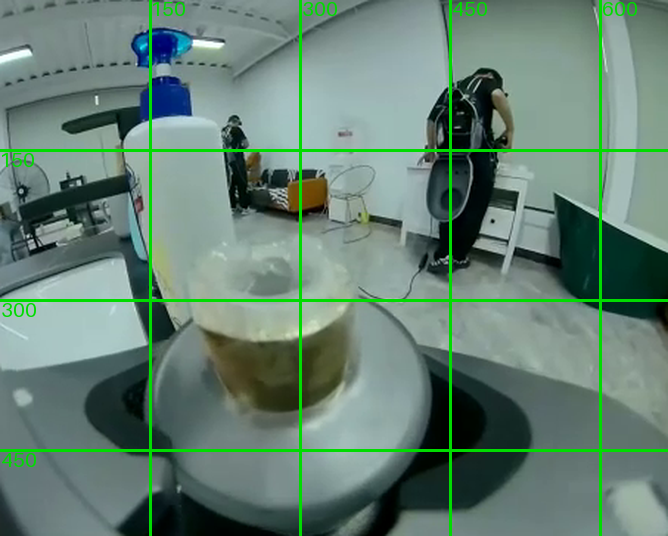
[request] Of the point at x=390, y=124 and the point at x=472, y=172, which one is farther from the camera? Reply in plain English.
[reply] I think the point at x=390, y=124.
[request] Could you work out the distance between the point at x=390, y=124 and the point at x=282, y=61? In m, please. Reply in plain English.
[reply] Best guess: 2.32 metres.
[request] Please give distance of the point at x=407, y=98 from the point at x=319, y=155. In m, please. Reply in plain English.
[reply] About 1.49 metres, straight-line.
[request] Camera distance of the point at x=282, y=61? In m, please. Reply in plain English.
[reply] 2.69 metres, roughly.
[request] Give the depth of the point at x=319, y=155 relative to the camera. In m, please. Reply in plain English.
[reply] 3.06 metres or so.
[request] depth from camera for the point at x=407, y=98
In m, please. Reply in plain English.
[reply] Looks like 2.02 metres.
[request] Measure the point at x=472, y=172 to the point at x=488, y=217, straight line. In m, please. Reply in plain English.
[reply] Around 0.54 metres, point to point.
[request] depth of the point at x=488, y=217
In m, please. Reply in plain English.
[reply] Maybe 1.61 metres.
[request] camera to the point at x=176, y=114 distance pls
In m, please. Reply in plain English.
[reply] Somewhere near 0.08 metres.
